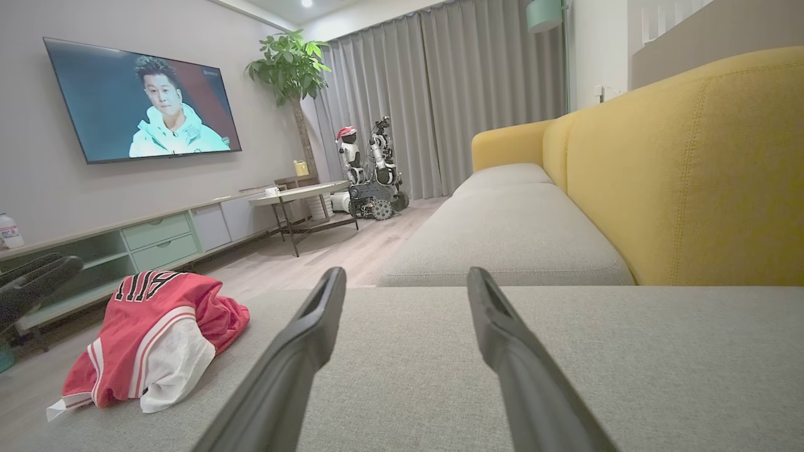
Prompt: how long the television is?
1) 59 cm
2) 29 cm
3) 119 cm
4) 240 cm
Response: 3

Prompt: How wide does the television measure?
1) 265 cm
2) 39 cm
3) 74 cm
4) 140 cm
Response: 3

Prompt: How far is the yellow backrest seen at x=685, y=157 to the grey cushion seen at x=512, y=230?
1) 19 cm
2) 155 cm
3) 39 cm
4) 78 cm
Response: 3

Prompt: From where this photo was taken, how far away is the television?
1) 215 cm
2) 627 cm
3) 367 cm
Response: 1

